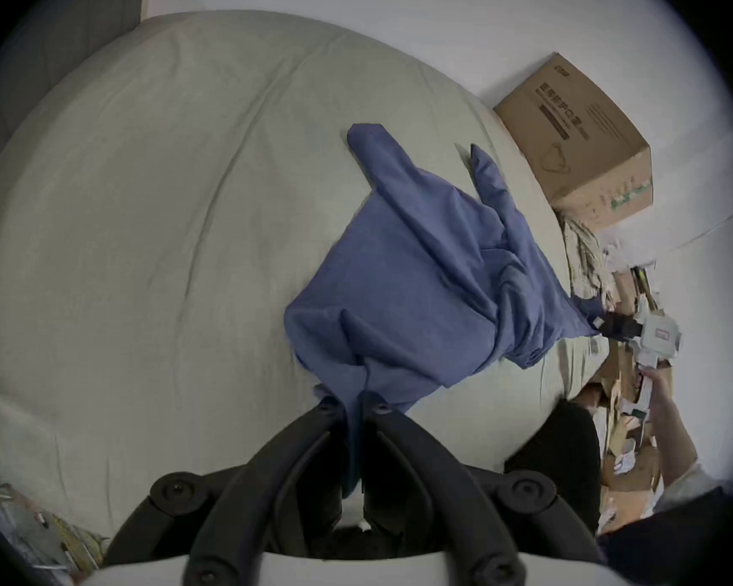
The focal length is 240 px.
The z-distance from the camera to the surface at (x=192, y=194) is 15 cm.
Judging by eye, the surface at (x=219, y=360) is 14 cm from the camera.
The surface at (x=361, y=252) has a depth from the camera of 21 cm.
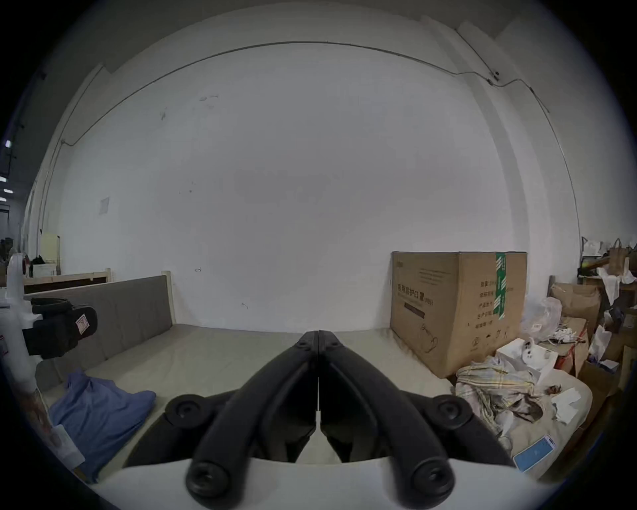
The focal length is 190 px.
The z-distance from the camera to the surface at (x=405, y=113) is 111 cm.
Judging by eye, the surface at (x=193, y=125) is 106 cm from the camera.
The surface at (x=244, y=225) has a depth from the camera of 109 cm.
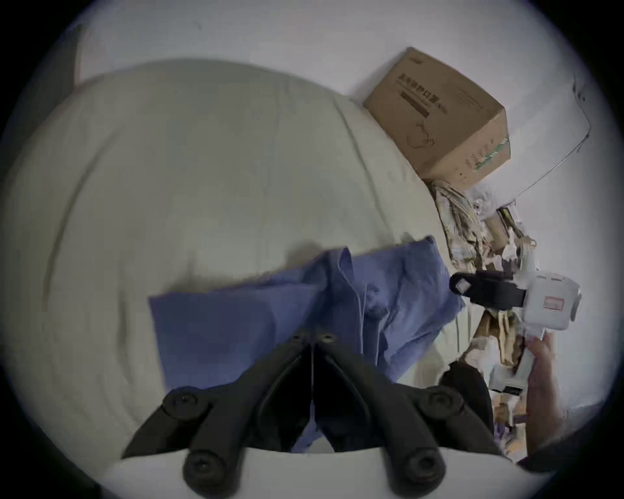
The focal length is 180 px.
The z-distance from the camera to the surface at (x=333, y=226) is 25 cm.
Judging by eye, the surface at (x=442, y=163) is 56 cm from the camera.
The surface at (x=318, y=315) has a depth from the camera of 18 cm.
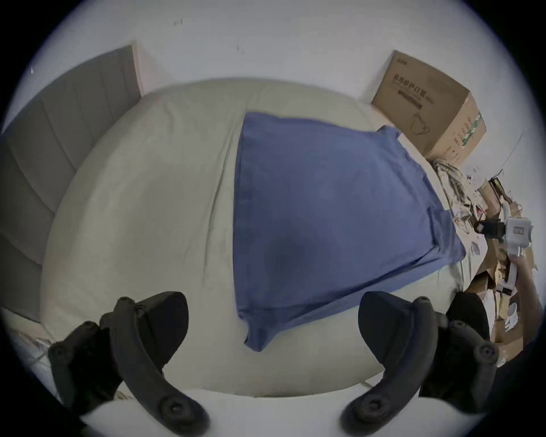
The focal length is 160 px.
The z-distance from the camera to the surface at (x=154, y=125) is 35 cm.
Judging by eye, the surface at (x=197, y=85) is 57 cm from the camera.
The surface at (x=210, y=82) has a depth from the camera of 60 cm.
